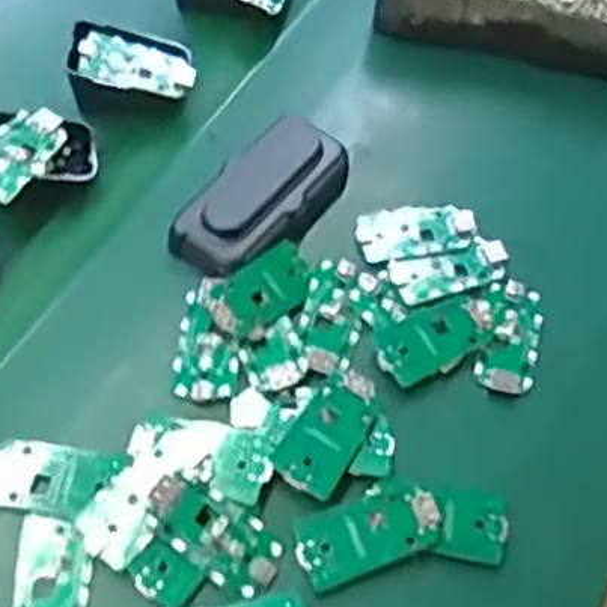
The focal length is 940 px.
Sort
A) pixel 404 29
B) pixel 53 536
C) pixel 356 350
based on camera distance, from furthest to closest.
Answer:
pixel 404 29
pixel 356 350
pixel 53 536

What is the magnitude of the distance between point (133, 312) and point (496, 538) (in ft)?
0.703

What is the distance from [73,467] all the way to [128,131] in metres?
0.206

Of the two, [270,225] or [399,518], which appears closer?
[399,518]

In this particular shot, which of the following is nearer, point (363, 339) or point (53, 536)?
point (53, 536)

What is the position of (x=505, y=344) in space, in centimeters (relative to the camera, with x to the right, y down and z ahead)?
(10.3, 2.1, 47.9)

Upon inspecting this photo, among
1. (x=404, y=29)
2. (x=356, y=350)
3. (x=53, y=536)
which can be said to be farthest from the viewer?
(x=404, y=29)

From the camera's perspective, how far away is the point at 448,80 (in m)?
0.578

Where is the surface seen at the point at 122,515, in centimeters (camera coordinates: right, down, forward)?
(-7.9, 9.2, 41.7)

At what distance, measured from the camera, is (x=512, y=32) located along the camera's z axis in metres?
0.562

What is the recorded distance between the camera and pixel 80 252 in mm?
515

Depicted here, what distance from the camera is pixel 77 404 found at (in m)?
0.468

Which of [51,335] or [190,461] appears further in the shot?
[51,335]

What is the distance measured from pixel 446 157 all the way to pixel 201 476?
258 mm

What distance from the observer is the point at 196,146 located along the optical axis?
0.535 m

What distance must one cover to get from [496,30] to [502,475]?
10.84 inches

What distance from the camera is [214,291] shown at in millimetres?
467

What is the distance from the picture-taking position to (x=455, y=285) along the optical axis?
0.491 m

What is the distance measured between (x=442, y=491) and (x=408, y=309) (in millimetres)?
95

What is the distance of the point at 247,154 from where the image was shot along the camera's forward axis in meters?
0.506

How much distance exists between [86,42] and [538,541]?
1.178ft

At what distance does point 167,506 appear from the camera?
16.36 inches

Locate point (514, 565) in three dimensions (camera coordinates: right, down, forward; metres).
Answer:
(0.094, 0.117, 0.426)
